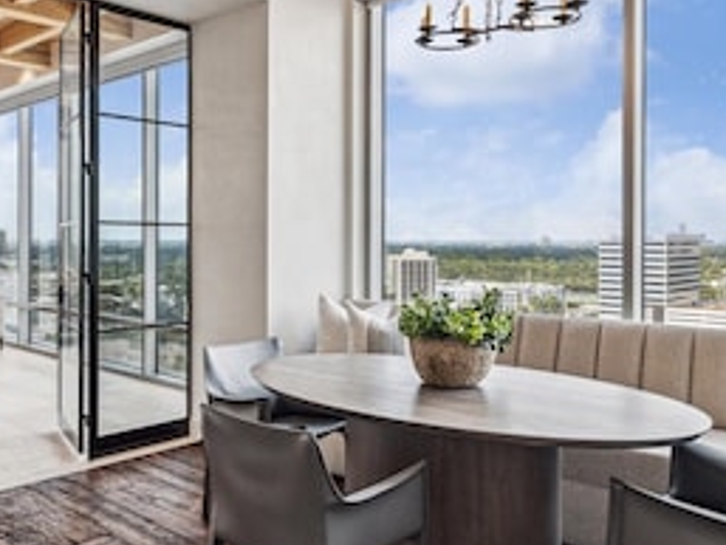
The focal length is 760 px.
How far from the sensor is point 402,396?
2465mm

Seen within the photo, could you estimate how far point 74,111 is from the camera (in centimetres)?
425

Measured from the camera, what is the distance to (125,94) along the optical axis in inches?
173

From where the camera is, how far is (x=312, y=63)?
457 centimetres

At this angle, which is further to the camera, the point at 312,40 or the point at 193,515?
the point at 312,40

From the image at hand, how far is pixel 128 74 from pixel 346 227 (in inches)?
64.2

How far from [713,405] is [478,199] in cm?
174

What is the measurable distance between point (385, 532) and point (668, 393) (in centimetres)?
166

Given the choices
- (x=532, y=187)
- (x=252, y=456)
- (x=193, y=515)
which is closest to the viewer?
(x=252, y=456)

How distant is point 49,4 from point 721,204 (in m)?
4.15

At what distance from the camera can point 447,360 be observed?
8.46 ft

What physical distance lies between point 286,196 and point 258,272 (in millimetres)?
482

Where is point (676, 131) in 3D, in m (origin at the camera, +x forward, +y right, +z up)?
(3.61, 1.47, 0.68)

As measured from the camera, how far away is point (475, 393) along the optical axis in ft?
8.34

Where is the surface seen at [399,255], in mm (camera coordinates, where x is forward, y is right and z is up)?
(4796, 219, 120)

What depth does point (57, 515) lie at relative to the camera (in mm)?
3381

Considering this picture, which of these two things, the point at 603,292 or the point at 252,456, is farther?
the point at 603,292

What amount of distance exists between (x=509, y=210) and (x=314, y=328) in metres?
1.37

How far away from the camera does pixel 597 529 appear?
3.03 m

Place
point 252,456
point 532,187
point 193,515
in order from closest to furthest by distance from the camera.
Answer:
point 252,456 → point 193,515 → point 532,187

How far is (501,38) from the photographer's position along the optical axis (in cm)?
411

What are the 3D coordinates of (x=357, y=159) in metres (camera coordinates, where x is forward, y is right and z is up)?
(4.82, -0.05, 0.73)
